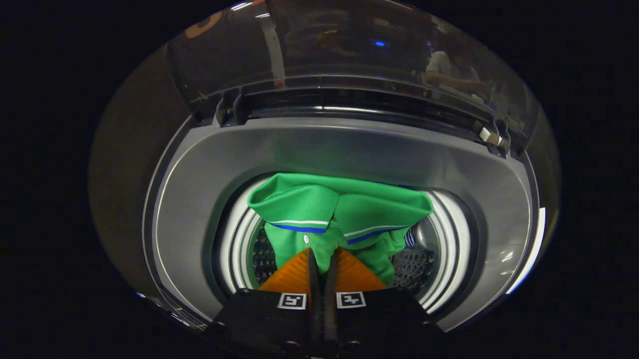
which of the spot at pixel (303, 257) and the spot at pixel (285, 236) does the camera see from farther away

spot at pixel (285, 236)

How far into the scene is the spot at pixel (320, 194), counting from the camera? (Unit: cm) Round it. Number only.

12

